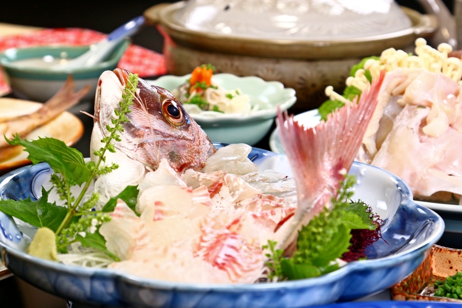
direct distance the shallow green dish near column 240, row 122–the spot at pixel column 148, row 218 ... 299 millimeters.
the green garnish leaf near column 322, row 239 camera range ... 439 millimeters.
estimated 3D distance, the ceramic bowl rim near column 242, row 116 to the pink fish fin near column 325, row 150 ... 294 millimeters.
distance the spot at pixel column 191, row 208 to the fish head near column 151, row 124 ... 88 millimeters.
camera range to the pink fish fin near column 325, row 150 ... 463 millimeters.
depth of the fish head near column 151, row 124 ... 539 millimeters.
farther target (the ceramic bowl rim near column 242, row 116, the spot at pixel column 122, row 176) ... The ceramic bowl rim near column 242, row 116.
